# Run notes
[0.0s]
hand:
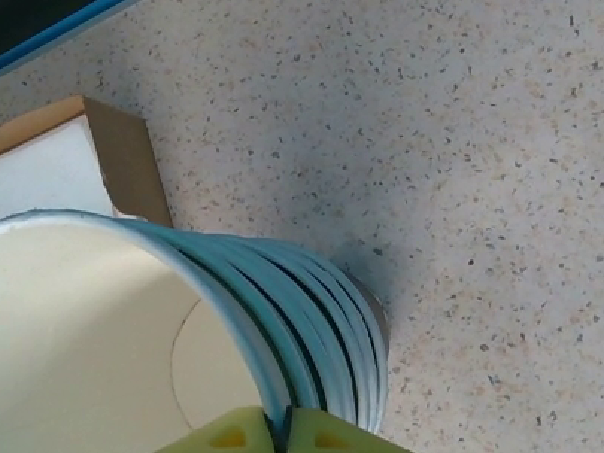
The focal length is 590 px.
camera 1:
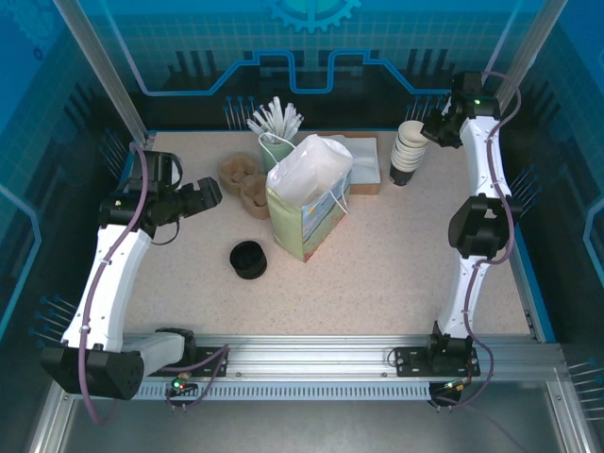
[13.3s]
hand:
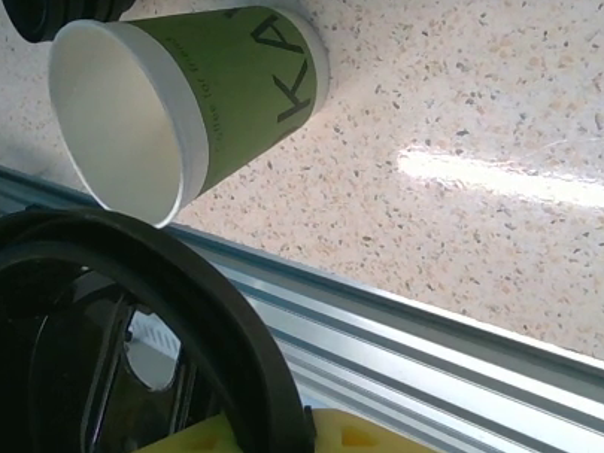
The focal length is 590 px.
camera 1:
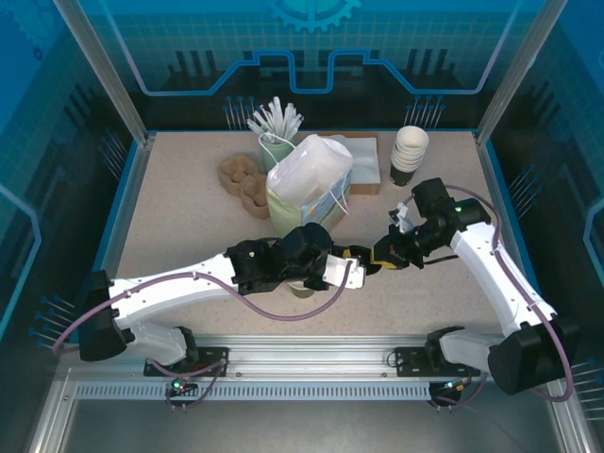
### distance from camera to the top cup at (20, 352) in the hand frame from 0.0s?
approximately 138 mm

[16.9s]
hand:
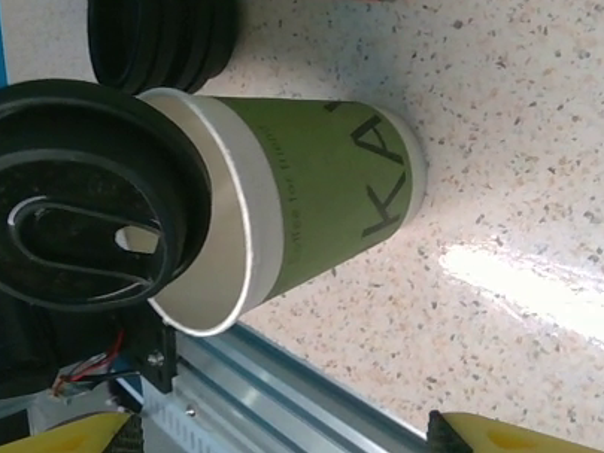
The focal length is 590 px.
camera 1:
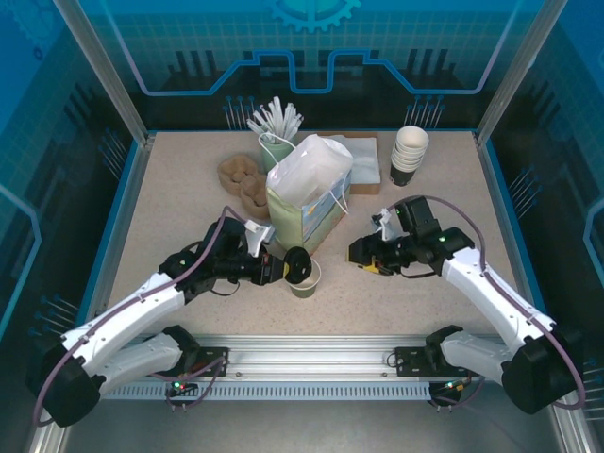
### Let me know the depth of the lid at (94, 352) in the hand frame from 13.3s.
approximately 127 mm

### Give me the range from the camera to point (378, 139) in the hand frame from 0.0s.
approximately 294 mm

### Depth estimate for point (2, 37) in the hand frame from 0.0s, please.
approximately 365 mm

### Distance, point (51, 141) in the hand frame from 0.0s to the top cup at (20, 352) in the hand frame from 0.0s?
approximately 186 mm

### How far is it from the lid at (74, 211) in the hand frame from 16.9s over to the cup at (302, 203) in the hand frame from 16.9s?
approximately 71 mm

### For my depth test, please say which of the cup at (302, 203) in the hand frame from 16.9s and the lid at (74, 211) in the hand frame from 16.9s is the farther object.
the cup

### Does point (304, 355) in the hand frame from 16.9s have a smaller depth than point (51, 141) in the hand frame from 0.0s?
no

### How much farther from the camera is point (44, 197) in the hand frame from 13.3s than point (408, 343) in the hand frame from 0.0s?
286 mm

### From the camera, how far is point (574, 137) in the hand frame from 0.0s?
approximately 269 mm

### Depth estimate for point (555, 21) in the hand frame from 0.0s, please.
approximately 273 mm

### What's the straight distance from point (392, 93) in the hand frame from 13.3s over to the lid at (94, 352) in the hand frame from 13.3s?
approximately 191 mm

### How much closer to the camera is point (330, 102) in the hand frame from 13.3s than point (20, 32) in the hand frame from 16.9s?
276 mm

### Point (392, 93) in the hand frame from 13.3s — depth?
approximately 271 mm

